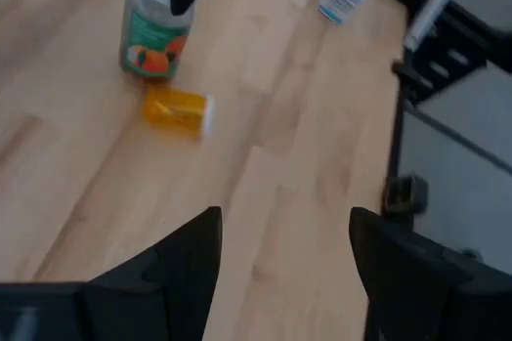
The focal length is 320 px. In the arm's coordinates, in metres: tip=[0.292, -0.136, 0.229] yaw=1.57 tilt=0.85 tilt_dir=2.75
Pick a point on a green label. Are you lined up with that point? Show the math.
Green label: pixel (155, 41)
Going straight down, the gripper lands at: (175, 278)
Error right in the image: about -0.055 m
Error up in the image: about 0.207 m
Image right, in the arm's axes = (cos(yaw), sin(yaw)) = (cos(1.57), sin(1.57)) = (0.001, 1.000)
Image up, in the arm's axes = (-sin(yaw), cos(yaw)) = (-1.000, 0.001)
Move = error right * image right + error up * image up = -0.055 * (0.001, 1.000) + 0.207 * (-1.000, 0.001) = (-0.207, -0.055) m
Target = tip + move = (0.292, -0.136) + (-0.207, -0.055) = (0.085, -0.191) m
Distance to move = sqrt((-0.207)^2 + (-0.055)^2) = 0.214 m
Lined up (within 0.02 m)? 0.214 >= 0.02, so no
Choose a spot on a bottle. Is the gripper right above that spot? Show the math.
Bottle: pixel (157, 19)
Going straight down, the gripper lands at: (175, 278)
Error right in the image: about -0.056 m
Error up in the image: about 0.209 m
Image right, in the arm's axes = (cos(yaw), sin(yaw)) = (cos(1.57), sin(1.57)) = (0.001, 1.000)
Image up, in the arm's axes = (-sin(yaw), cos(yaw)) = (-1.000, 0.001)
Move = error right * image right + error up * image up = -0.056 * (0.001, 1.000) + 0.209 * (-1.000, 0.001) = (-0.209, -0.056) m
Target = tip + move = (0.292, -0.136) + (-0.209, -0.056) = (0.083, -0.192) m
Distance to move = sqrt((-0.209)^2 + (-0.056)^2) = 0.216 m
Lined up (within 0.02 m)? 0.216 >= 0.02, so no
